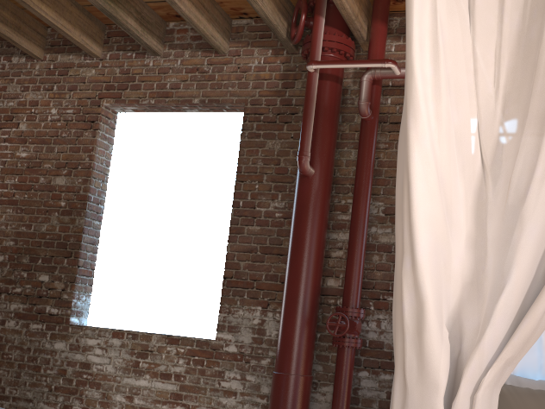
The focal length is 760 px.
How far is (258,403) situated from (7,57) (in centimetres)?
381

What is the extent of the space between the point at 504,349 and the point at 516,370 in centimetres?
223

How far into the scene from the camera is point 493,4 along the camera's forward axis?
168 centimetres

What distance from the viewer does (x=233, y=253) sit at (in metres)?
5.69

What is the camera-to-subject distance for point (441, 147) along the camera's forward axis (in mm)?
1614

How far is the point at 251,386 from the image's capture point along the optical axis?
542 centimetres

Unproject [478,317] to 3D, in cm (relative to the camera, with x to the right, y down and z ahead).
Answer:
(44, 24, 158)

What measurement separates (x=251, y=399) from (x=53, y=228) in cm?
225

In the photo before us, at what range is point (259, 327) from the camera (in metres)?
5.49

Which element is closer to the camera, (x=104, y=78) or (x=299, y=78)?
(x=299, y=78)

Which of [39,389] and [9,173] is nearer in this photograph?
[39,389]

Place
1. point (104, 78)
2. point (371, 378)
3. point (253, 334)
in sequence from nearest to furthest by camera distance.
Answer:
point (371, 378)
point (253, 334)
point (104, 78)

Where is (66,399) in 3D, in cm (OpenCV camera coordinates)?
(-159, 152, 598)

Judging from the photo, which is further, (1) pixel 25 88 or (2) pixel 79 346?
(1) pixel 25 88

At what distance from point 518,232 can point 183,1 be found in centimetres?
430

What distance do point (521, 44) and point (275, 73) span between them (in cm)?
430

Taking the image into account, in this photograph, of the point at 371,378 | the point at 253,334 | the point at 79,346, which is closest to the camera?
the point at 371,378

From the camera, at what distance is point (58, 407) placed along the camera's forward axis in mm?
5999

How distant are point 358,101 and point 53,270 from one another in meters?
2.87

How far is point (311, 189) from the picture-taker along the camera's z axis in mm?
5211

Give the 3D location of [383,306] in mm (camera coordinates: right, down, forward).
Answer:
(766, 703, 5167)

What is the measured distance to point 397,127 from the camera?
5388 mm

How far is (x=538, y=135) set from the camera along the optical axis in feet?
5.05
